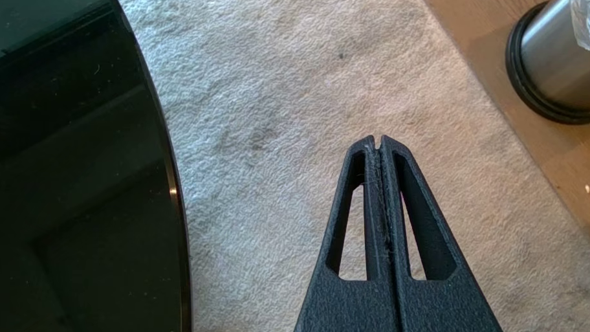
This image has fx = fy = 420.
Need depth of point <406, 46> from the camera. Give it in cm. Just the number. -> 72.3
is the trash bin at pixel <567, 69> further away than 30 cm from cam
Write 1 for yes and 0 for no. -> 1
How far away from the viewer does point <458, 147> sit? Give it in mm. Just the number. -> 683
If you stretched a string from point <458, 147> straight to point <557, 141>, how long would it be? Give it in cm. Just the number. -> 17.4
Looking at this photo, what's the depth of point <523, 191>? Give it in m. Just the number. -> 0.660
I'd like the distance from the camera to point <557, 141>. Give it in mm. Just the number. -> 675
